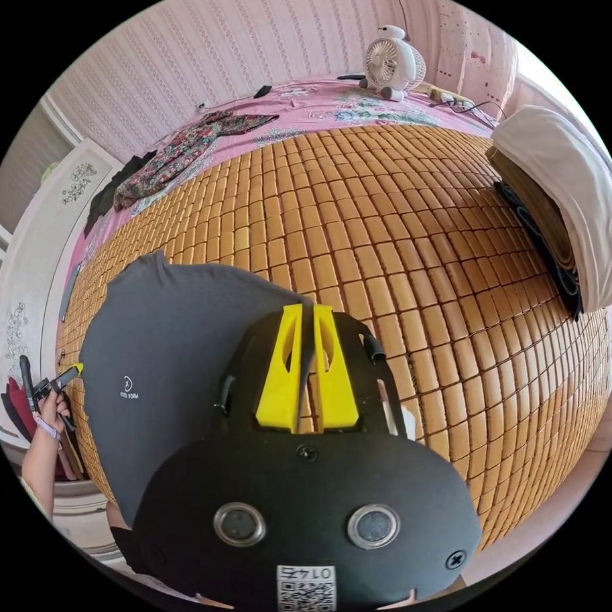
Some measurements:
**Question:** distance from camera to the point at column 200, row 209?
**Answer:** It's about 22.5 centimeters away.

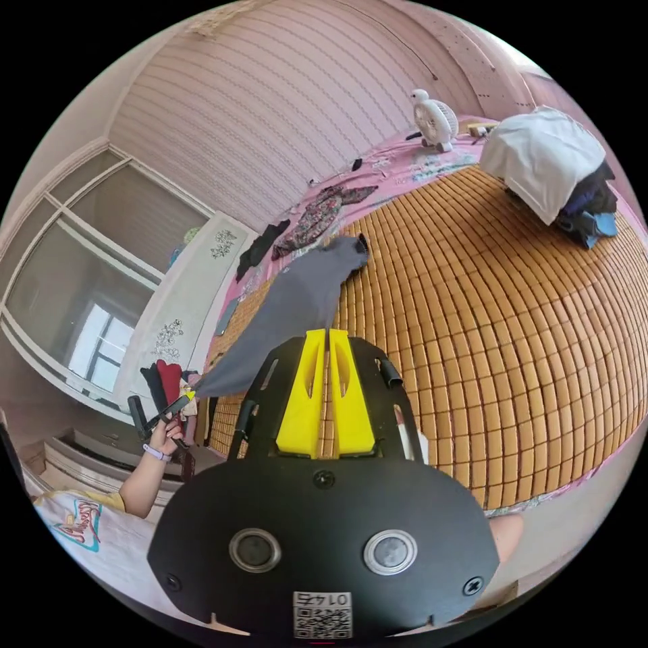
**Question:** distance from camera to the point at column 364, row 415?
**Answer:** It's about 6.6 centimeters away.

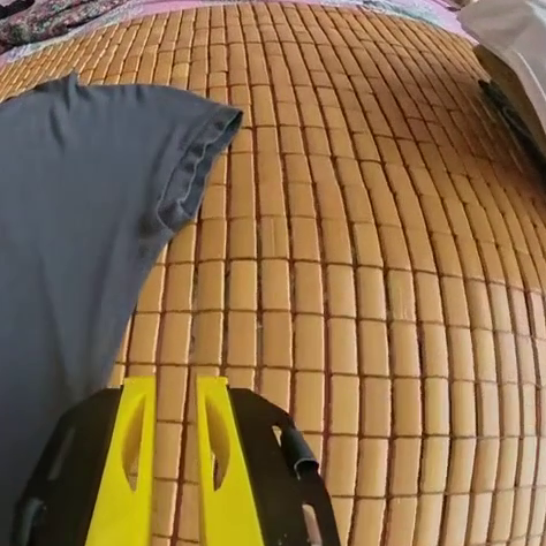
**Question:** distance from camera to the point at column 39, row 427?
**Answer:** It's about 14.2 centimeters away.

